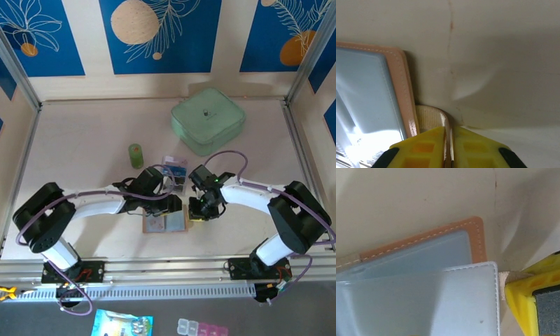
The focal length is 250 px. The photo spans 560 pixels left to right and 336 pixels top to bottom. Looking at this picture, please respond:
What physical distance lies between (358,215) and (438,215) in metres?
0.036

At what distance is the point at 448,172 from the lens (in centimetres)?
11.7

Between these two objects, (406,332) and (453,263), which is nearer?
(406,332)

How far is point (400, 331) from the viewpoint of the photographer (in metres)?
0.109

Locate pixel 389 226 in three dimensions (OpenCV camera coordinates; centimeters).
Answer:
(-2.4, -1.0, 10.7)

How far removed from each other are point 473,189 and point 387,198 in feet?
0.148

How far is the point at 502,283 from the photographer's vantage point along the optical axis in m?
0.154

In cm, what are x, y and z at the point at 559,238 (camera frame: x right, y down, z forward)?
(8.8, -1.0, 19.1)

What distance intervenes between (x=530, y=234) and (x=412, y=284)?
9.7 centimetres

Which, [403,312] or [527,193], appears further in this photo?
[527,193]

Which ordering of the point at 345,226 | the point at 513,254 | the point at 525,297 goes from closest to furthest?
1. the point at 345,226
2. the point at 525,297
3. the point at 513,254

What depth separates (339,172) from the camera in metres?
0.091

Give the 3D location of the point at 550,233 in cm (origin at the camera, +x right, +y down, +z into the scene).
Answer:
(7.7, -1.4, 18.2)

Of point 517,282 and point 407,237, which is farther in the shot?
point 517,282

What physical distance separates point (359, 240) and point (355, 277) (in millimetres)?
14

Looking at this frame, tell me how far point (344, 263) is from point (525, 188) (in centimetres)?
11.1

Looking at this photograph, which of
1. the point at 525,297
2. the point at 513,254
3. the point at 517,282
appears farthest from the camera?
the point at 513,254

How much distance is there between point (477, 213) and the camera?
0.133 metres

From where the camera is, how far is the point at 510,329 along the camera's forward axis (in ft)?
0.587

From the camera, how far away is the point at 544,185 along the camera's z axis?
0.164 m

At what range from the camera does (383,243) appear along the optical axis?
0.106 m

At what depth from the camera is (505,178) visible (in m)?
0.140

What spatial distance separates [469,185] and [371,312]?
0.074 m
